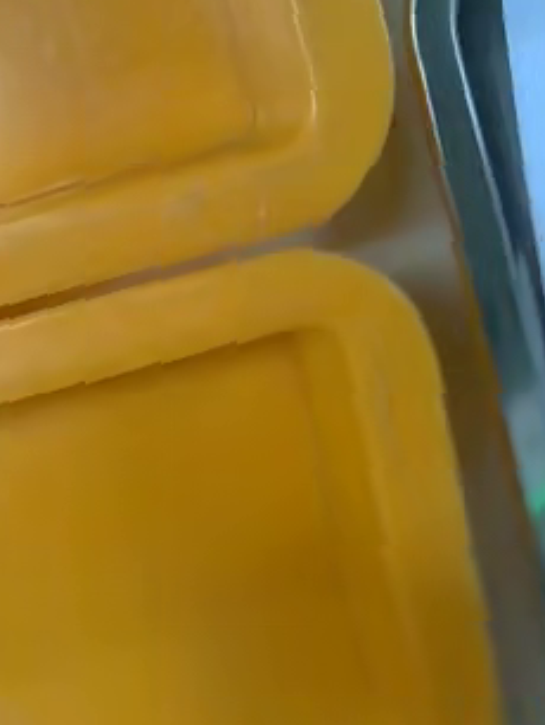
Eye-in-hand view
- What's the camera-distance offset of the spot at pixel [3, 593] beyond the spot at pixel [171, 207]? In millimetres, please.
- ~77 mm
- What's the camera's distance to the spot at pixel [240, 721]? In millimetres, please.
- ~258 mm
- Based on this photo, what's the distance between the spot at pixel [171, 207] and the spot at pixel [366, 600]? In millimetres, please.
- ~135 mm
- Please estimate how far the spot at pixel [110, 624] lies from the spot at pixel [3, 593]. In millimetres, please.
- ~29 mm
